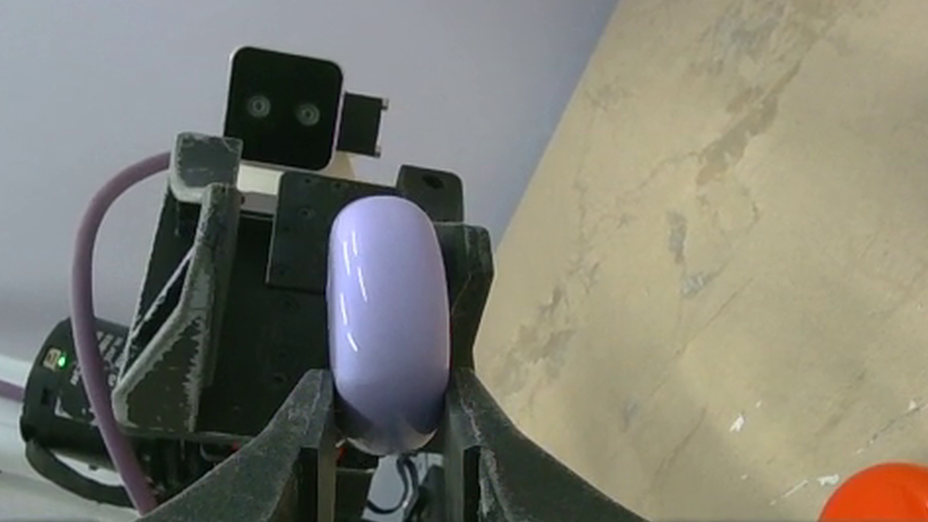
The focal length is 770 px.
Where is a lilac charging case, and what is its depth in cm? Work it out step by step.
Pixel: (389, 281)
Edge pixels: (380, 196), (396, 451)
Span in the image = √((396 - 380)² + (451 - 196)²) = 256 px
Real span ≈ 4.6 cm
Distance from the camera = focal length · real span / span in the image = 770 · 4.6 / 256 = 13.8 cm
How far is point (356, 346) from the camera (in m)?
0.129
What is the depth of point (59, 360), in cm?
28.4
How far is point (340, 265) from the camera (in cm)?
13.6
